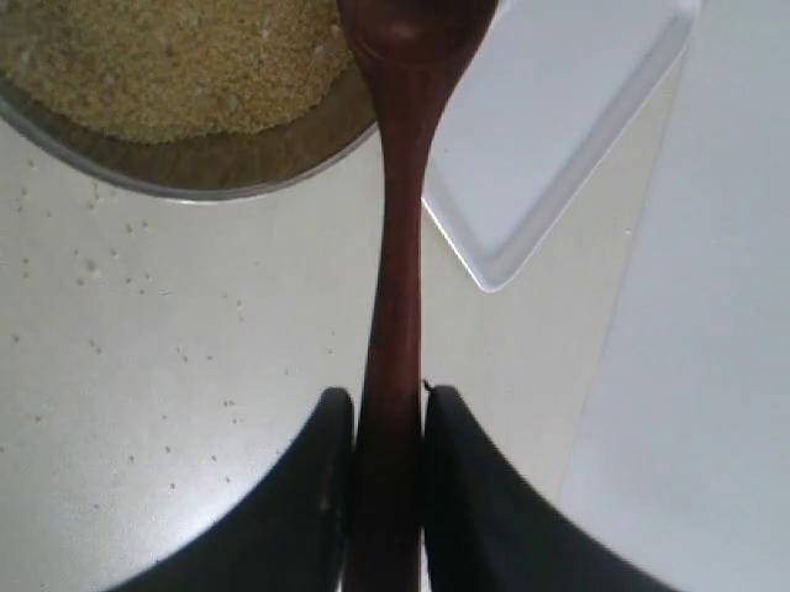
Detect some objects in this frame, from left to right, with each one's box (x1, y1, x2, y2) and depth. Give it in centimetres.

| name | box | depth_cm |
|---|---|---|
| brown granular food | [0, 0, 351, 143] | 14.0 |
| metal bowl | [0, 67, 374, 201] | 15.3 |
| white plastic tray | [423, 0, 702, 291] | 36.6 |

